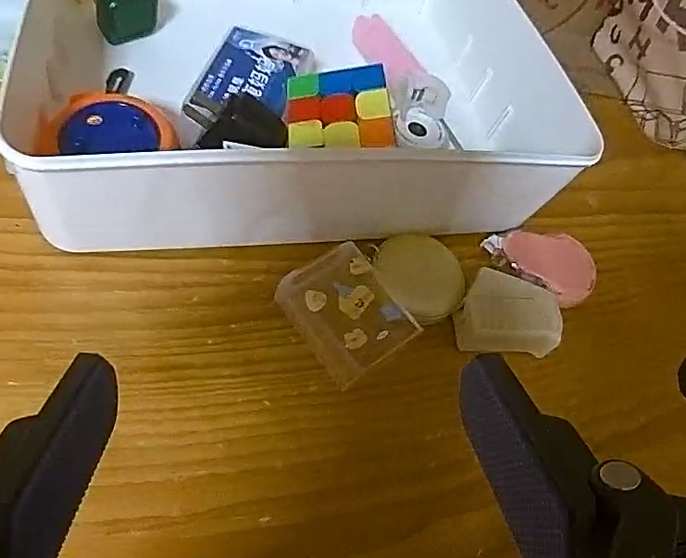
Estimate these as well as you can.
**Question:** From where this photo was taken, how far away is the pink tape dispenser seen at 555,263?
(A) 203 millimeters (B) 337 millimeters (C) 560 millimeters
**Answer:** (B) 337 millimeters

**Question:** Please determine how far apart the white bin seen at 281,196 and the pink tape dispenser seen at 555,263 are.
(A) 62 millimeters (B) 106 millimeters (C) 36 millimeters (D) 182 millimeters
**Answer:** (D) 182 millimeters

**Question:** Is the green cube seen at 126,8 or the white bin seen at 281,196 the nearer one?
(A) the green cube (B) the white bin
**Answer:** (B) the white bin

**Question:** Camera distance of the colour cube seen at 339,106?
(A) 1174 millimeters (B) 730 millimeters (C) 282 millimeters (D) 454 millimeters
**Answer:** (C) 282 millimeters

**Question:** What's the depth of the round beige case seen at 417,277 in this frame?
(A) 303 millimeters (B) 572 millimeters (C) 1081 millimeters
**Answer:** (A) 303 millimeters

**Question:** depth from camera for the frosted wedge case seen at 508,322
(A) 294 millimeters (B) 148 millimeters (C) 583 millimeters (D) 75 millimeters
**Answer:** (A) 294 millimeters

**Question:** how much further back is point 324,24 compared to point 106,248
(A) 300 millimeters (B) 66 millimeters (C) 31 millimeters (D) 140 millimeters
**Answer:** (D) 140 millimeters

